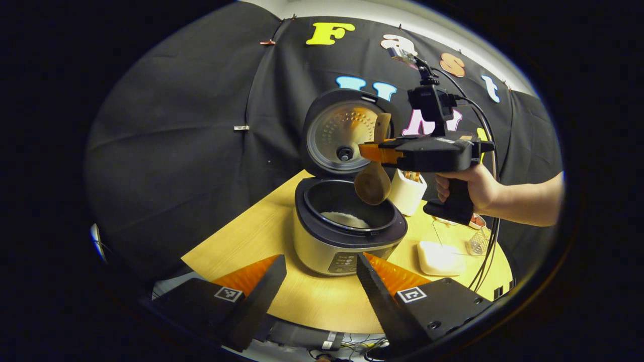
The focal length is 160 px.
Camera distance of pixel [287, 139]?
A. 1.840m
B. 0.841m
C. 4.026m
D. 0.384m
B
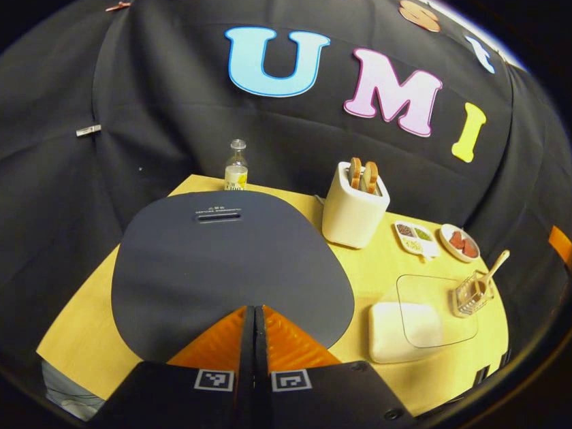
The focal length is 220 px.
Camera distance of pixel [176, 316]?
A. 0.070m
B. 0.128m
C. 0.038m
B
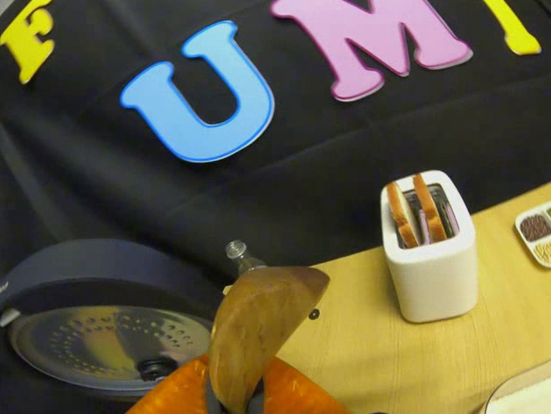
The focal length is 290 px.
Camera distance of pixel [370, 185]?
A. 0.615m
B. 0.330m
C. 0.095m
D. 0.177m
A
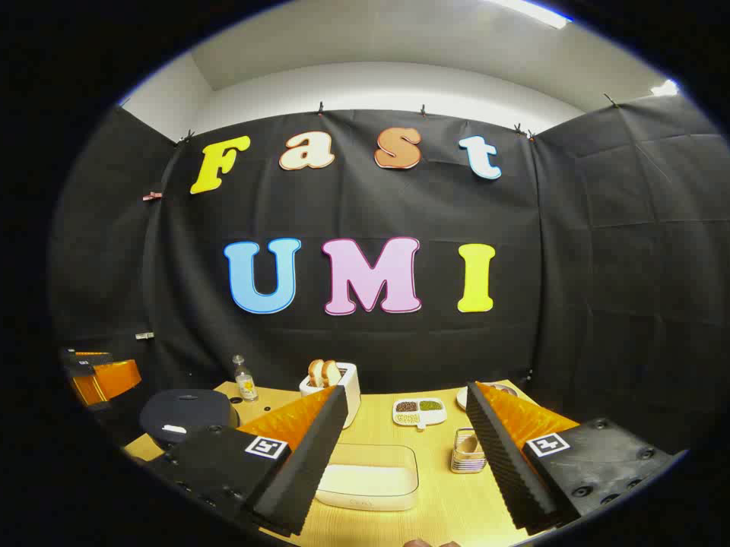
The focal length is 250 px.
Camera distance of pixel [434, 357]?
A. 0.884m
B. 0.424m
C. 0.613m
A
